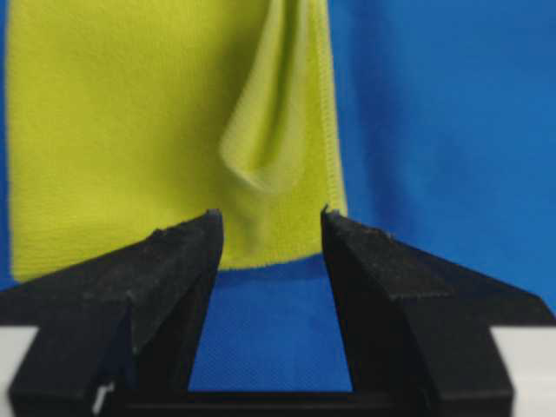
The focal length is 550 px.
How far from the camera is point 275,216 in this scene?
0.718ft

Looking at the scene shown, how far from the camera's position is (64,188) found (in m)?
0.22

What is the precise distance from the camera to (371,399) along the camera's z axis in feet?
0.28

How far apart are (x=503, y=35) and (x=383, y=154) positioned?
0.247 ft

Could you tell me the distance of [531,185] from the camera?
23.6 cm

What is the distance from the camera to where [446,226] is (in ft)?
0.77

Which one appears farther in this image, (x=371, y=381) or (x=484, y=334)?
(x=371, y=381)

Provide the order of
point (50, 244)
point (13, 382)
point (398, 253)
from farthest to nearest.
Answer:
1. point (50, 244)
2. point (398, 253)
3. point (13, 382)

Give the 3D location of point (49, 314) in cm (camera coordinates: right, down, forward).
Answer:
(-3.5, 1.7, 8.8)

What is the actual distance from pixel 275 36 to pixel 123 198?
90mm

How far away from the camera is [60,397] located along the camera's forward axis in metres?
0.07

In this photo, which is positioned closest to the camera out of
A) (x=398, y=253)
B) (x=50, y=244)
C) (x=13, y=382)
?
(x=13, y=382)

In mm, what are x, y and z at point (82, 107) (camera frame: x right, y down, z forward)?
(-76, -40, 226)

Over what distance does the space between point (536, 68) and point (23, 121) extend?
0.714 feet

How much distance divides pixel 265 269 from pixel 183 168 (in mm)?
55

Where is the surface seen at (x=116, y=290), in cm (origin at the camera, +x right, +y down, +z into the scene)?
(-2.6, 1.5, 9.5)

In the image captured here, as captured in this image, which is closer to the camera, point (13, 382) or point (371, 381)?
point (13, 382)

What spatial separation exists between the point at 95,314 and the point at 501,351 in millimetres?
61

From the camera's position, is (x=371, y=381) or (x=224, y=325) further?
(x=224, y=325)

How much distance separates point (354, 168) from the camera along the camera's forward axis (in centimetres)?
23.6

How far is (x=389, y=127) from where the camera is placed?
0.781 ft

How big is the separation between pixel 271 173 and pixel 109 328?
0.452ft

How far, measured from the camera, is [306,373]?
223 mm
